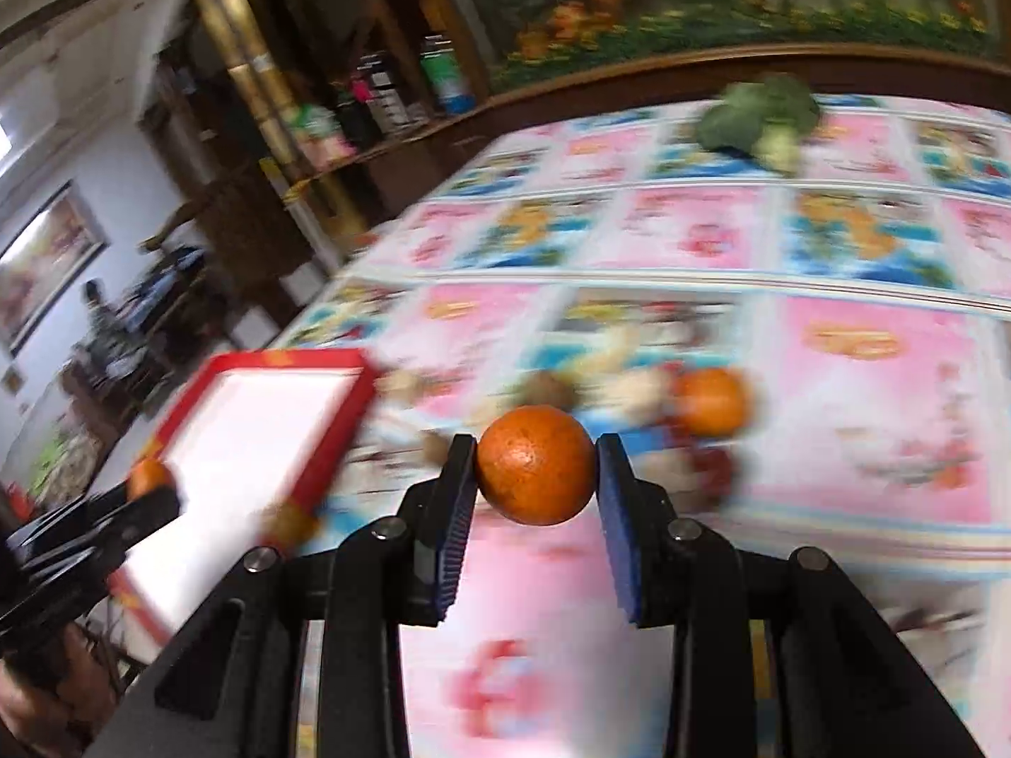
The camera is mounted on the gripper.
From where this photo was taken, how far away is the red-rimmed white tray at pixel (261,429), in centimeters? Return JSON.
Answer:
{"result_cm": 30.6}
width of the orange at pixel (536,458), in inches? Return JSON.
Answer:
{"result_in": 1.2}
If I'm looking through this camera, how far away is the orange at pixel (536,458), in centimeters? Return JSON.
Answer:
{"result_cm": 10.4}
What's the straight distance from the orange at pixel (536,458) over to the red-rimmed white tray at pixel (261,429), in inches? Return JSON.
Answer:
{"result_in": 12.1}
